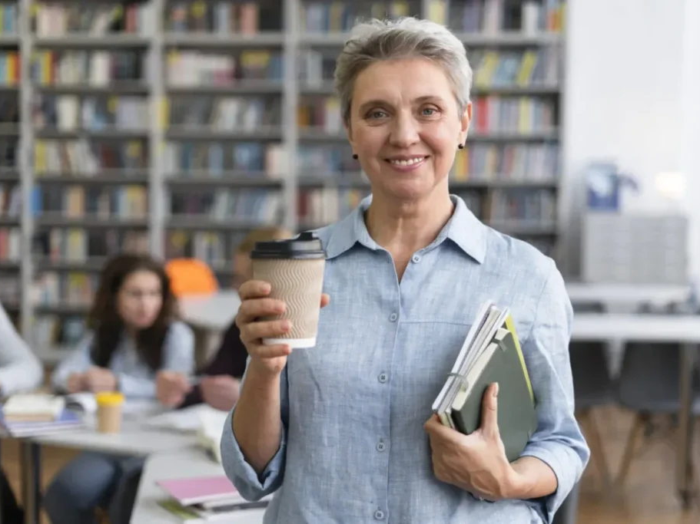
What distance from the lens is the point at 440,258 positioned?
51.3 inches

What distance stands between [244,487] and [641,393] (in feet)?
11.0

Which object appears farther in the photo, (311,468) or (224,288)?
(224,288)

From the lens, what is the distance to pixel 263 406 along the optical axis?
1.25m

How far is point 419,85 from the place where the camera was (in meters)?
1.22

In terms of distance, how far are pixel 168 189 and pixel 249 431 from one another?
20.9ft

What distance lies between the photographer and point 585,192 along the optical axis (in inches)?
286

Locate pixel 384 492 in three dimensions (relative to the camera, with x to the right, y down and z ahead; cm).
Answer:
(5, 32, 123)

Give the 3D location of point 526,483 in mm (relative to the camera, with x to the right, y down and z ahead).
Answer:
(237, 298, 1202)

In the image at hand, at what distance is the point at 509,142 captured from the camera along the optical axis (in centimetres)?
730

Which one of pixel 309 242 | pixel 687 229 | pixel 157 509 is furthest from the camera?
pixel 687 229

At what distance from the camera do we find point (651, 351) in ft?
14.0

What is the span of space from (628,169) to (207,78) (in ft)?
11.5

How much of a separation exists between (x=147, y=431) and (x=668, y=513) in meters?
2.64

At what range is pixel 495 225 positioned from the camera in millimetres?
7202

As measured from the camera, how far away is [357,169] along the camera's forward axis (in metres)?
7.28

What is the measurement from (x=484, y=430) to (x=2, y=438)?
2.09 metres

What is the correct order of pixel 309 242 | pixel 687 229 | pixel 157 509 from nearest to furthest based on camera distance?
pixel 309 242
pixel 157 509
pixel 687 229

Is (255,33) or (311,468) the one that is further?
(255,33)

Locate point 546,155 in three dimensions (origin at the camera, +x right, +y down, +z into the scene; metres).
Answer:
(1.55, -0.84, 7.09)

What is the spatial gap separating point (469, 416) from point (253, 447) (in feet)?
1.07

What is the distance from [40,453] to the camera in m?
2.80

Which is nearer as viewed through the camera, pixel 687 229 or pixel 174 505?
pixel 174 505
